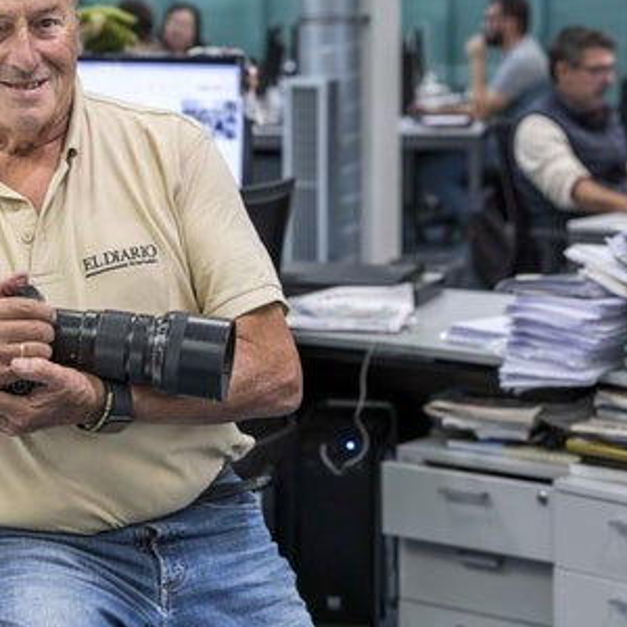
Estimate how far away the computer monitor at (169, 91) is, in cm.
460.5
